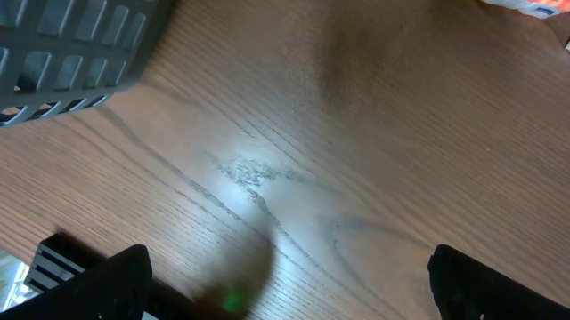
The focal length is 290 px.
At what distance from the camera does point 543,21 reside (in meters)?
0.21

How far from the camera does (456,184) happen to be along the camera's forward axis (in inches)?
9.80

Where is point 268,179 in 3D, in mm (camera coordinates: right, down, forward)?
(-17, 17, 267)

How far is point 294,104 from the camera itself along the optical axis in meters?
0.25

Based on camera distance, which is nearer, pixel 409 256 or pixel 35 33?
pixel 35 33

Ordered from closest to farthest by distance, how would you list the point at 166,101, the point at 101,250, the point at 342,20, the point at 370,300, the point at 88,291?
the point at 88,291 < the point at 342,20 < the point at 166,101 < the point at 370,300 < the point at 101,250

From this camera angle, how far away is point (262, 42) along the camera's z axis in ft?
0.79

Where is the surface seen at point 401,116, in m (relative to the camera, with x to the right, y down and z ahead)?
(0.095, -0.037, 0.241)

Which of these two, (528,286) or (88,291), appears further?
(528,286)

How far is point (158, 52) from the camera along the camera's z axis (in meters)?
0.25

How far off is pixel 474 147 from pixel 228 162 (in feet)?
0.70

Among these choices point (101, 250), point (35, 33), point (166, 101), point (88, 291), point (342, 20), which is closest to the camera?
point (88, 291)

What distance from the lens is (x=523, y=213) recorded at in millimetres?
248

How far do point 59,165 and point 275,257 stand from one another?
0.24 metres

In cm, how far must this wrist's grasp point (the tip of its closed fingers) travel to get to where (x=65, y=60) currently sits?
16.2

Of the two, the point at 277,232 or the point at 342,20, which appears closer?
the point at 342,20

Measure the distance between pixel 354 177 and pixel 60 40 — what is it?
22.2 centimetres

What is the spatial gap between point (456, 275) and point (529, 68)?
0.23 metres

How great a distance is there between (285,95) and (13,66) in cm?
17.1

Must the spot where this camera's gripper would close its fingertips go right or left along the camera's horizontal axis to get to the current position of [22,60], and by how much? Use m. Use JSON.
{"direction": "left", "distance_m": 0.123}

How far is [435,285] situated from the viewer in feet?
0.30

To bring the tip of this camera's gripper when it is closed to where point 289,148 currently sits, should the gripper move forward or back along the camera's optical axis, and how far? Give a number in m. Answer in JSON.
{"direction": "forward", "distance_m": 0.163}

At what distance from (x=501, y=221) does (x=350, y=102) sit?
0.17 metres

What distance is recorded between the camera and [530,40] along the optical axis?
0.22 m

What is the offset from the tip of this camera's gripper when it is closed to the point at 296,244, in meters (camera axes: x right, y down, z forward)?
(0.010, 0.047, 0.184)

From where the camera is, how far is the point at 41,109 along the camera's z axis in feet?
0.57

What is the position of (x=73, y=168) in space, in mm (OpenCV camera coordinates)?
(-216, 8, 289)
